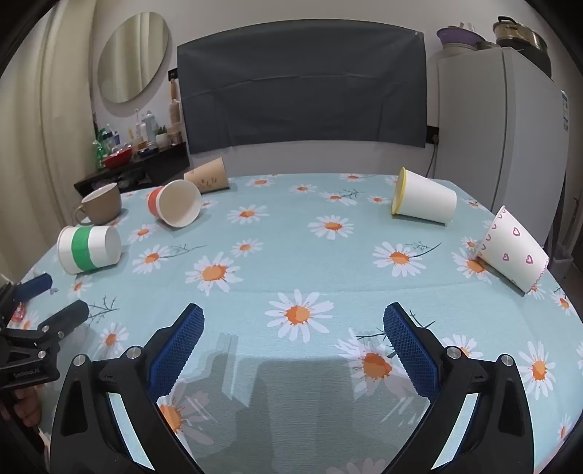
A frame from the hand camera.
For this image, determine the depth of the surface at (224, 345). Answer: 15.4 centimetres
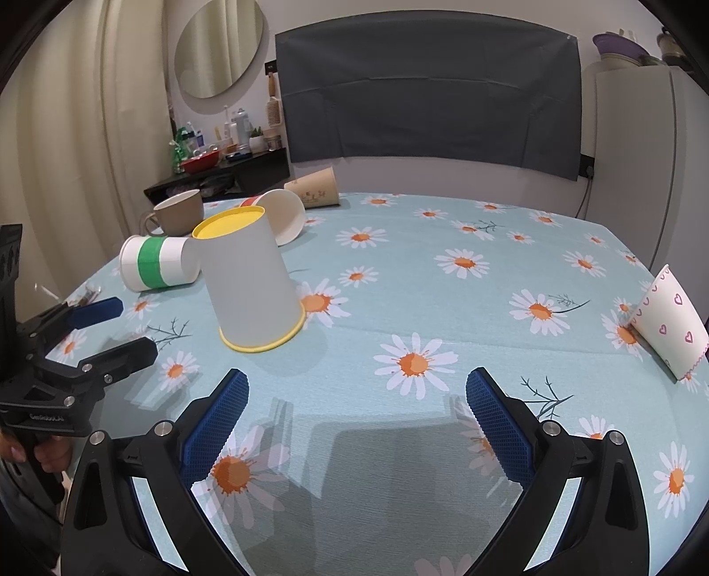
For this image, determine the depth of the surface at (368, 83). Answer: 76.0 centimetres
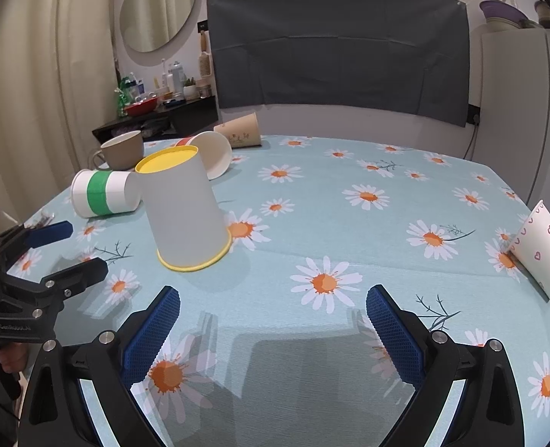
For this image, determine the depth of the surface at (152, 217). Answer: 17.0 centimetres
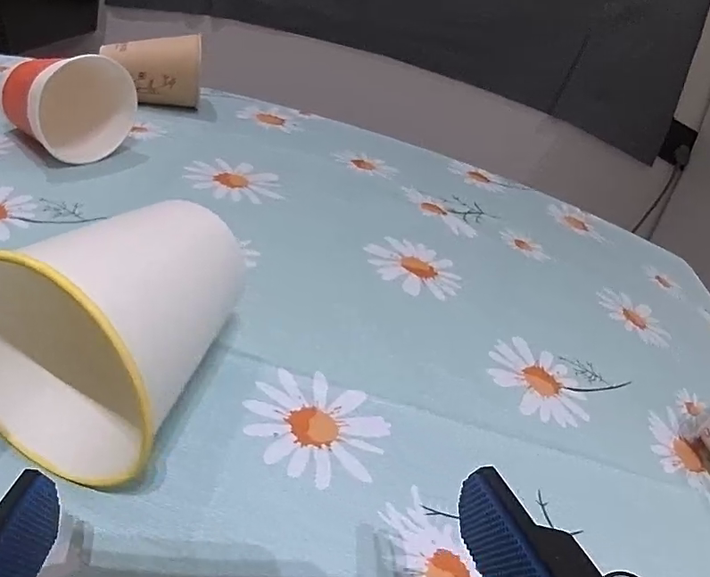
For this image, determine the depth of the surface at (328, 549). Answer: 15.8 centimetres
